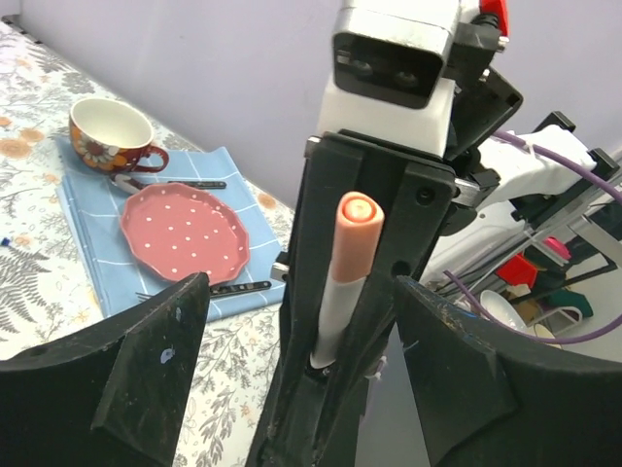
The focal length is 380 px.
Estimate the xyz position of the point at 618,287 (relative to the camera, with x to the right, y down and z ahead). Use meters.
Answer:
(1.957, 0.313, 2.338)

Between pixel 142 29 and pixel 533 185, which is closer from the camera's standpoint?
pixel 533 185

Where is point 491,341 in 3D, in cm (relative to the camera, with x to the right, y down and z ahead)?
(4.1, 2.3, 8.3)

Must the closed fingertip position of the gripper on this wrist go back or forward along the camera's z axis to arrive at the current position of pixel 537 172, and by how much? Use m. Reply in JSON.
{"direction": "forward", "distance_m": 0.216}

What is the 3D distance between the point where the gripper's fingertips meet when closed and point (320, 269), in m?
0.016

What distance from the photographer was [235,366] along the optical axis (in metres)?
0.501

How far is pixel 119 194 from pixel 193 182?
0.427 ft

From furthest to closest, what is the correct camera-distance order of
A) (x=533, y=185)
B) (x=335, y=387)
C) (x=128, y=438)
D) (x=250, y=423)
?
(x=250, y=423), (x=533, y=185), (x=335, y=387), (x=128, y=438)

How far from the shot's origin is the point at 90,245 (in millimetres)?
483

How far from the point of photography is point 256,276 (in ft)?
2.009

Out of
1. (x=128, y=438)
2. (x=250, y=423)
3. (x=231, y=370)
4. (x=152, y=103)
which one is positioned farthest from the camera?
(x=152, y=103)

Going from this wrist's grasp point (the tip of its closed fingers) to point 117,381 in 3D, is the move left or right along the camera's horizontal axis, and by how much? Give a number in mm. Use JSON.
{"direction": "left", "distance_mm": 38}

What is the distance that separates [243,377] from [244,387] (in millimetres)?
14

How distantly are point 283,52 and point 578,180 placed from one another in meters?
0.493

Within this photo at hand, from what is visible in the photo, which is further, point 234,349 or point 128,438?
point 234,349

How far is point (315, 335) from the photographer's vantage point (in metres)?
0.160

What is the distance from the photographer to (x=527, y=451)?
0.065 meters

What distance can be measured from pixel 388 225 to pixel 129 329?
107mm

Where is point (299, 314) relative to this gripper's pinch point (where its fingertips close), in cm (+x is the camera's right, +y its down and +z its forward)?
(0.0, 1.4, 1.0)

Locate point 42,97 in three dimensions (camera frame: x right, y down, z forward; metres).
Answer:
(-0.429, -0.229, 0.619)

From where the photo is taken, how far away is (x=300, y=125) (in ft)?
2.397

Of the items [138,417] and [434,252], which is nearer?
[138,417]

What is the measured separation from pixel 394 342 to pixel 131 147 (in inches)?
21.46

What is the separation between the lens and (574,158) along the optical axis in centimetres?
38.3

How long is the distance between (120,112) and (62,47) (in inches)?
12.09

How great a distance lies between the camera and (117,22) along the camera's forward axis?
0.694m

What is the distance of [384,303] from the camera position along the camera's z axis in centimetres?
15.8
